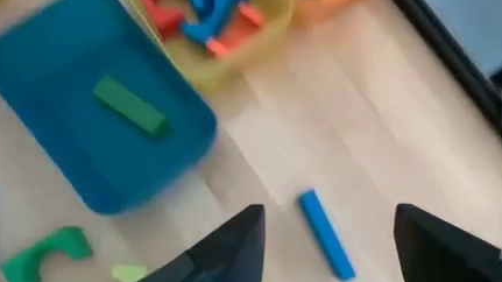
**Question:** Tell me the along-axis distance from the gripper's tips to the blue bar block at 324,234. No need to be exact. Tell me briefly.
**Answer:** About 8 in, forward only.

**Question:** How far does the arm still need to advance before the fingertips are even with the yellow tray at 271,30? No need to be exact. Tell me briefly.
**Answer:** That'd be 11 in.

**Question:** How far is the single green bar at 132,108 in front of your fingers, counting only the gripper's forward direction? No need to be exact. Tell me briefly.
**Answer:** 10 in along the approach axis.

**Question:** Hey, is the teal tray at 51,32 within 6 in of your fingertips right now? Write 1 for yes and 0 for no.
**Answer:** 0

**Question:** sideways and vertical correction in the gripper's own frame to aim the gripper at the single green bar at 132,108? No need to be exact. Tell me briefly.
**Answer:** It's 7 in left and 1 in down.

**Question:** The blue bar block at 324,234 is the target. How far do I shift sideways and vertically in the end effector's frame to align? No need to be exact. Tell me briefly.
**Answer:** The gripper should go 1 in right and 5 in down.

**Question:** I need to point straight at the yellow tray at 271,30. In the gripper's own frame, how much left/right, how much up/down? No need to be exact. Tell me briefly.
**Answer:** Shift 1 in left and 2 in up.

